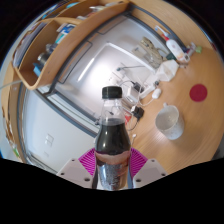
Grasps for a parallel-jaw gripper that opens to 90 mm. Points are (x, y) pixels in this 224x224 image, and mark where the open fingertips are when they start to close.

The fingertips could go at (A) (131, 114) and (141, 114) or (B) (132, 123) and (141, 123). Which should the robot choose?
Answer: A

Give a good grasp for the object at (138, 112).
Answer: [[135, 118], [139, 105]]

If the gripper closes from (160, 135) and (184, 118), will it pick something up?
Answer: Yes

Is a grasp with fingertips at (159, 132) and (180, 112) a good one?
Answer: Yes

